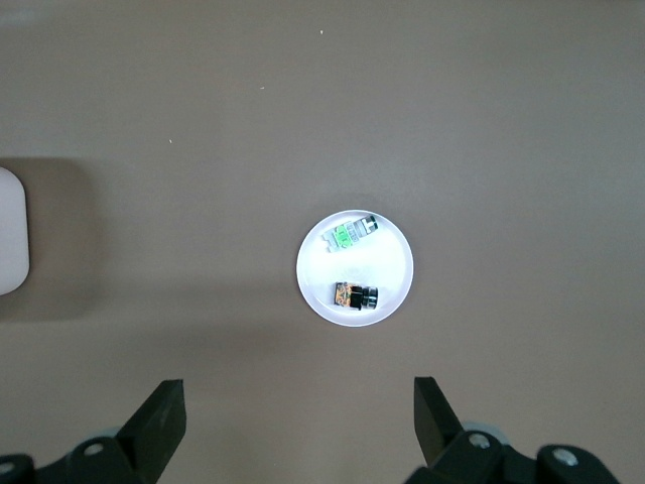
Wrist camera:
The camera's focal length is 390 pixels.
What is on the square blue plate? The plate is round and white; it holds two small components.
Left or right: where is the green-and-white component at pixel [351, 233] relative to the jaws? right
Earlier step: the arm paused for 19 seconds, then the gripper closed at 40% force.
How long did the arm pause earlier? The arm paused for 19 seconds.
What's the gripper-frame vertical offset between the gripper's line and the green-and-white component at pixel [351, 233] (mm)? up 25
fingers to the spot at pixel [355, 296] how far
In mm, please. 447
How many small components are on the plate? There are two small components on the plate.
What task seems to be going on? The gripper seems to be picking up or placing small components on a plate.
